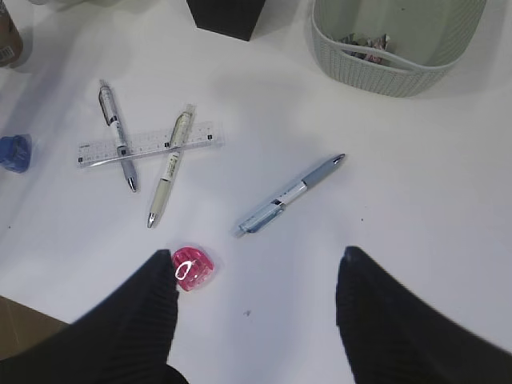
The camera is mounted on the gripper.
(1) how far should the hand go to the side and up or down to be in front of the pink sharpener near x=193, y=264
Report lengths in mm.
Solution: 58 mm left / 174 mm down.
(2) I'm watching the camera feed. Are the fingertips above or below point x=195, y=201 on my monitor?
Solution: Below.
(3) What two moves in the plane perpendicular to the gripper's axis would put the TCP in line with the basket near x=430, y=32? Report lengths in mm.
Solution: 212 mm right / 36 mm up.
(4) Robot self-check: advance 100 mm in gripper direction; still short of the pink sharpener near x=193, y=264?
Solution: Yes.
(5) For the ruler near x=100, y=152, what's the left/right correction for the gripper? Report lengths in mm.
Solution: 171 mm left.
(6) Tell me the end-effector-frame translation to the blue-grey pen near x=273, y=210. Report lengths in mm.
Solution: 25 mm right / 131 mm down / 262 mm forward.
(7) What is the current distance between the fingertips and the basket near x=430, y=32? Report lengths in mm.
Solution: 436 mm.
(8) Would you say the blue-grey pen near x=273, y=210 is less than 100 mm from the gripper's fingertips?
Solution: No.
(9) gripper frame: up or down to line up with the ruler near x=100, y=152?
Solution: Down.
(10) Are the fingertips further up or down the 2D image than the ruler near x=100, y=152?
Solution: Down.
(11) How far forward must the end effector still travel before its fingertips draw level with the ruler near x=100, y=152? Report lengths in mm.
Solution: 331 mm.
